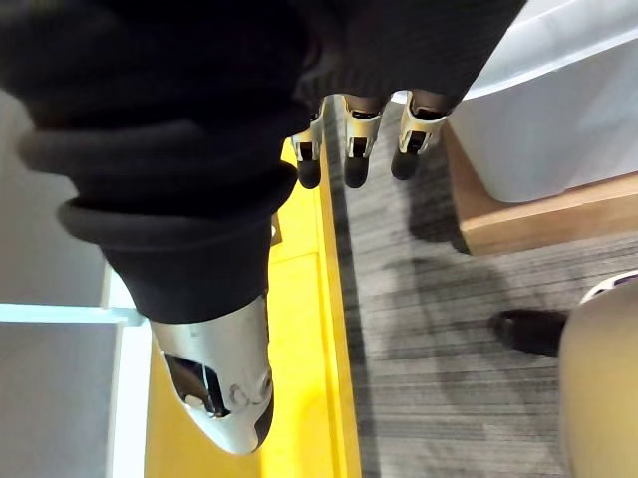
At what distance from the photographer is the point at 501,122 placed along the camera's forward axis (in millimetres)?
201

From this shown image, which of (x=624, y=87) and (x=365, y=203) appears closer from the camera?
(x=624, y=87)

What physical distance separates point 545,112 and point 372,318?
52.5cm

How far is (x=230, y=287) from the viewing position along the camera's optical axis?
64mm

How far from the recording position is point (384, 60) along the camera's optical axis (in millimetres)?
61

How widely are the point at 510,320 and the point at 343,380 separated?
31.0cm

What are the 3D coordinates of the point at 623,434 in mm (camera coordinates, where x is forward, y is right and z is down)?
(117, 126, 76)

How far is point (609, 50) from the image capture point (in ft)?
0.436

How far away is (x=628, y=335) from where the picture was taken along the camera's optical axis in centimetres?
13.4

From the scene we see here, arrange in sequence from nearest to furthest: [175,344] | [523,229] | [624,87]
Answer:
[175,344] < [624,87] < [523,229]

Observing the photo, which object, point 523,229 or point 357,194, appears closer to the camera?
point 523,229

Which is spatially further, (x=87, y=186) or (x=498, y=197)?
(x=498, y=197)

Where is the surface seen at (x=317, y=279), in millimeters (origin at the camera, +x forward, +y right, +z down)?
(499, 11, 51)

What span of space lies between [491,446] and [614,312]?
494 millimetres

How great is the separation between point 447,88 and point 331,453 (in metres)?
0.476

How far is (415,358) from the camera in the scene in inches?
23.38

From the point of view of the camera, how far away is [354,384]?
641 millimetres

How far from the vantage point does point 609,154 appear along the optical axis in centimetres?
26.1

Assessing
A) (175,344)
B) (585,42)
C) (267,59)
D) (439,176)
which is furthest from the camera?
(439,176)

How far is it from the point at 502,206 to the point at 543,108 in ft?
0.757

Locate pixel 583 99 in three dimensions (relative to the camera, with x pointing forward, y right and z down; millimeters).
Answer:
(172, 157, -86)

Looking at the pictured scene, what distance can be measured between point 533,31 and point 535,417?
579 millimetres

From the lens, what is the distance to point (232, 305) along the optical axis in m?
0.067
